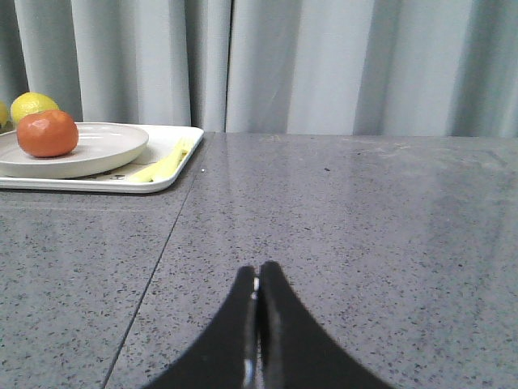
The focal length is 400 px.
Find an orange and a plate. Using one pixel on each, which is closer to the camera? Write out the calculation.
Orange: at (47, 133), depth ≈ 49.5 cm
Plate: at (108, 146), depth ≈ 58.3 cm
Comparison: 49.5 < 58.3
Closer: orange
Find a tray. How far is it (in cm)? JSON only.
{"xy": [112, 181], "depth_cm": 43.2}
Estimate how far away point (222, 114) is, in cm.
70.7
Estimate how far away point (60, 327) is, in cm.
24.3
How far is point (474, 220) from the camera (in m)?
0.398
